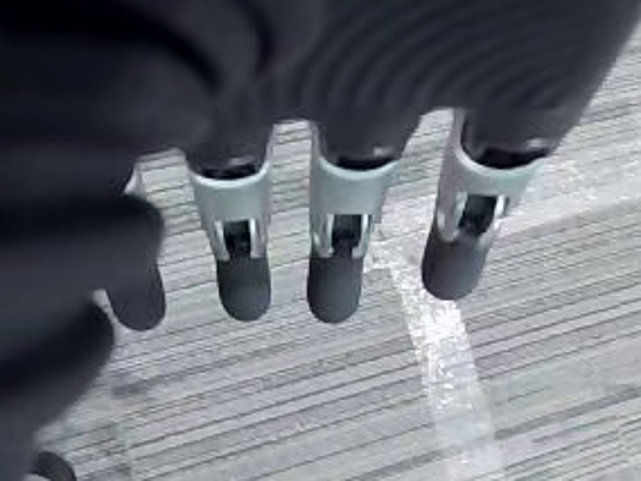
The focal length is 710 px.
> How far does the camera sit from the spot at pixel (x=551, y=5)?
Roughly 8.9 centimeters from the viewpoint.
> Which of the spot at pixel (x=529, y=364) and the spot at pixel (x=321, y=50) is at the front, depth-wise?
The spot at pixel (x=321, y=50), it seems.
> between the spot at pixel (x=91, y=170) and the spot at pixel (x=425, y=10) which is further from camera
That's the spot at pixel (x=425, y=10).
> In terms of depth, which comes first from the camera: the spot at pixel (x=468, y=421) or the spot at pixel (x=220, y=118)?
I'd say the spot at pixel (x=220, y=118).
> What's the length of the vector from the spot at pixel (x=321, y=50) to the spot at pixel (x=468, y=421)?
Looks like 69.9 centimeters.
